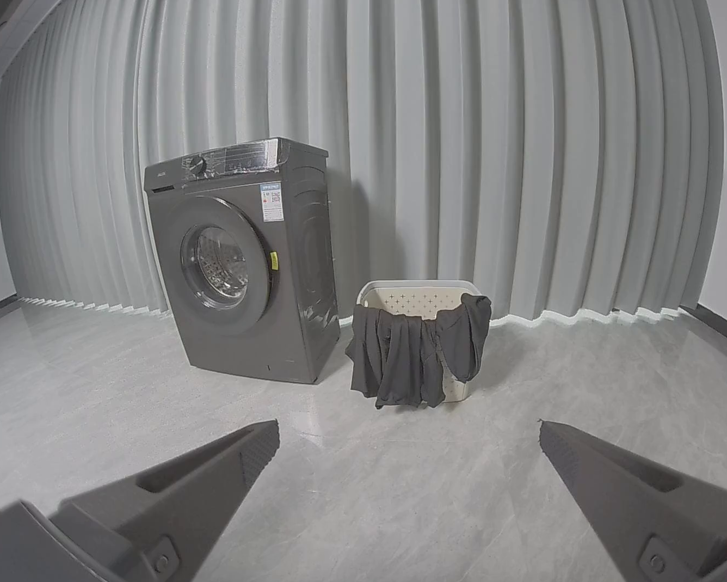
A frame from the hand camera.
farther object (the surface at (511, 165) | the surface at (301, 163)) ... the surface at (511, 165)
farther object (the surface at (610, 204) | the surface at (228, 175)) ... the surface at (610, 204)
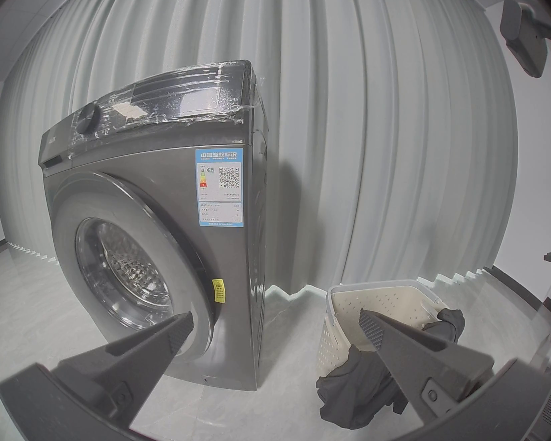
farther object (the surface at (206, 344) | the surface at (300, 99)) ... the surface at (300, 99)
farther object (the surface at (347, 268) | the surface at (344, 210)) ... the surface at (347, 268)
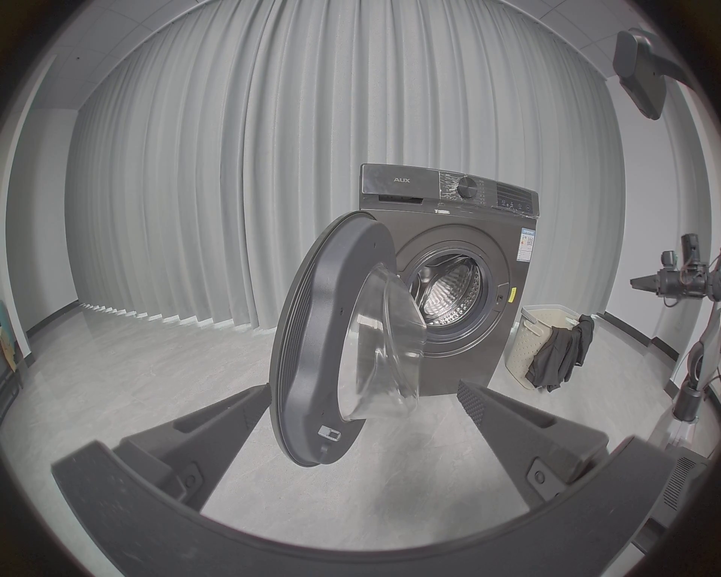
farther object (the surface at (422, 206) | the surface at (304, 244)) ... the surface at (304, 244)
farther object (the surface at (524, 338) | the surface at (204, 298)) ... the surface at (204, 298)
